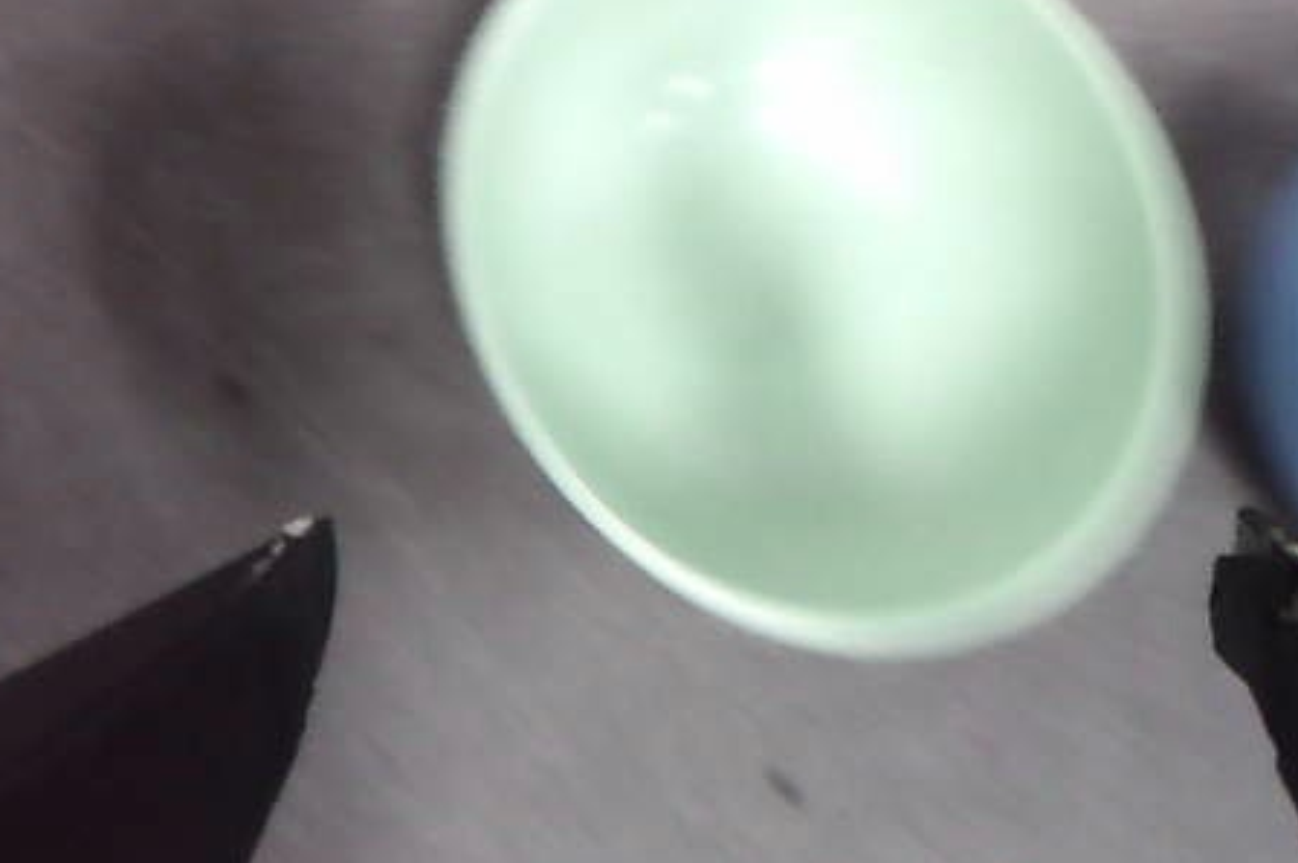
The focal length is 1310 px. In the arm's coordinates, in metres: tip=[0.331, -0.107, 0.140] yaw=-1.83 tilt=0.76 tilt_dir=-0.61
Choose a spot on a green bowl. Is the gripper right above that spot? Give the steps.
Green bowl: at (824, 247)
Where the gripper would land: (564, 662)
Gap right in the image ≈ 0.052 m
Gap up in the image ≈ 0.090 m
Image right, in the arm's axes = (cos(yaw), sin(yaw)) = (cos(-1.83), sin(-1.83)) = (-0.256, -0.967)
Image up, in the arm's axes = (-sin(yaw), cos(yaw)) = (0.967, -0.256)
Move = gap right × image right + gap up × image up = 0.052 × (-0.256, -0.967) + 0.090 × (0.967, -0.256) = (0.074, -0.073) m
Target = tip + move = (0.331, -0.107) + (0.074, -0.073) = (0.405, -0.180) m
Length of the move = √(0.074² + (-0.073)²) = 0.104 m
Lined up (within 0.02 m)? 0.104 ≥ 0.02, so no
